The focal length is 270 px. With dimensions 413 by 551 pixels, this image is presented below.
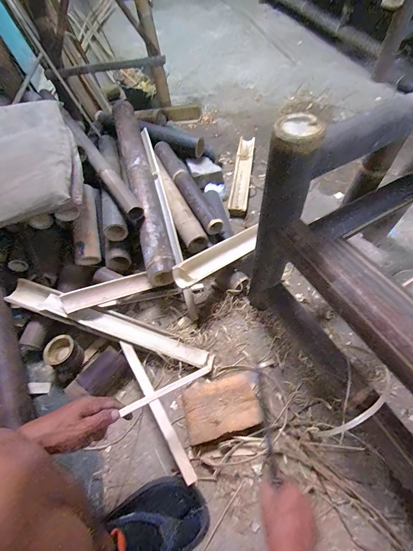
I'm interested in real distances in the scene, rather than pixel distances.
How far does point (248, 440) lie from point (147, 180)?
0.768 meters

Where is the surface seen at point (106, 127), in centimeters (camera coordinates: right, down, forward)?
(-39.2, -58.1, 106.6)

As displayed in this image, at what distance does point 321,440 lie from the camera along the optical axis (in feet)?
1.945

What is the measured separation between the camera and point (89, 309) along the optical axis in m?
0.700

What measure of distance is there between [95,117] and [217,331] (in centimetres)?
109.1

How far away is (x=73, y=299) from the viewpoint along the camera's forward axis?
2.302ft

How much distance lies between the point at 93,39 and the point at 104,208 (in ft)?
6.026

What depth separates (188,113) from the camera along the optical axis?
3.709 ft

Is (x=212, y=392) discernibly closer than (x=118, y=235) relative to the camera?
Yes

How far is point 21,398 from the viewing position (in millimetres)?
650

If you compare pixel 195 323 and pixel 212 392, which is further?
pixel 195 323

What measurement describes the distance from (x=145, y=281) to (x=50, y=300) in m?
0.247

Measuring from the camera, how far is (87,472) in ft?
1.859

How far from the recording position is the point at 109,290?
2.436 ft

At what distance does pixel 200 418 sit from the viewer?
0.599m

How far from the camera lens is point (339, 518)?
52.5 centimetres

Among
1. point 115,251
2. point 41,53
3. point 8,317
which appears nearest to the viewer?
point 8,317

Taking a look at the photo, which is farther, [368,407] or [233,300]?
[233,300]

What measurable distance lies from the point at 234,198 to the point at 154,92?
0.686m

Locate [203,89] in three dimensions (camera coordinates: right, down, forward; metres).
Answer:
(-0.014, -1.031, 1.506)

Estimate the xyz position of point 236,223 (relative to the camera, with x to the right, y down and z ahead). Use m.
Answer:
(0.103, -0.179, 0.939)

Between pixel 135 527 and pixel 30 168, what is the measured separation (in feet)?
2.701

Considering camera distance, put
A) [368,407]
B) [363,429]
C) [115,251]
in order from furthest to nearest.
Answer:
[115,251] → [363,429] → [368,407]
